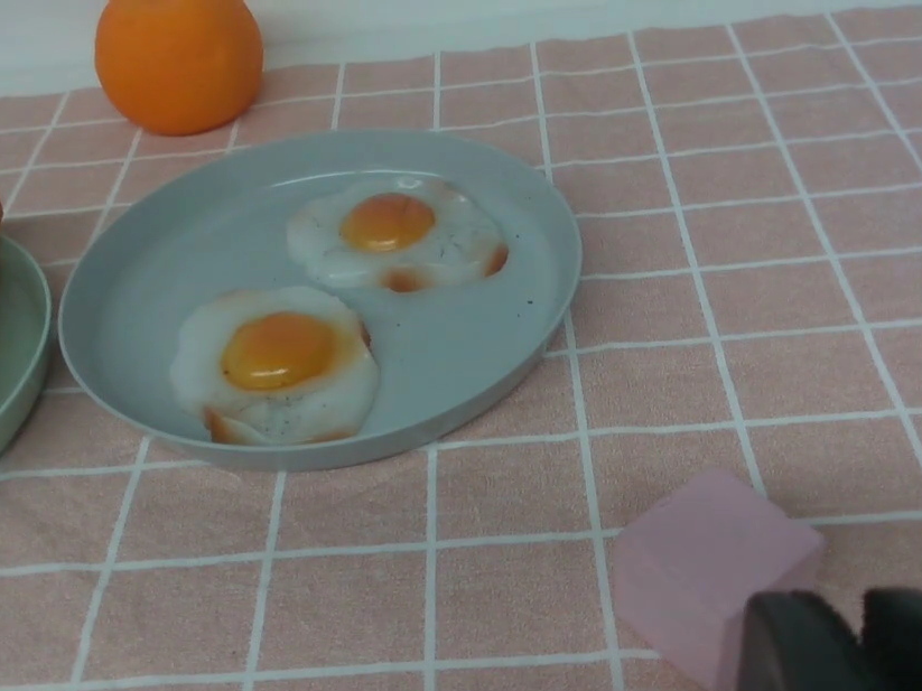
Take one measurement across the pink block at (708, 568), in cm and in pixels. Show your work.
True size ≈ 4.7 cm
Edges: (649, 644), (765, 497)
Apparent size = √((765 - 649)² + (644 - 497)²) = 187 px
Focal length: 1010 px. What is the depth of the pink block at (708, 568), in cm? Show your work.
Distance from the camera = focal length × true size / apparent size = 1010 × 4.7 / 187 = 25.4 cm
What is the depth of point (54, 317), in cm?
38.9
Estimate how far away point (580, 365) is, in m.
0.340
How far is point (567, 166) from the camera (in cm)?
42.9
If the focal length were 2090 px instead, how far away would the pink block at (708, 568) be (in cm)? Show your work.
Distance from the camera = focal length × true size / apparent size = 2090 × 4.7 / 187 = 52.5 cm
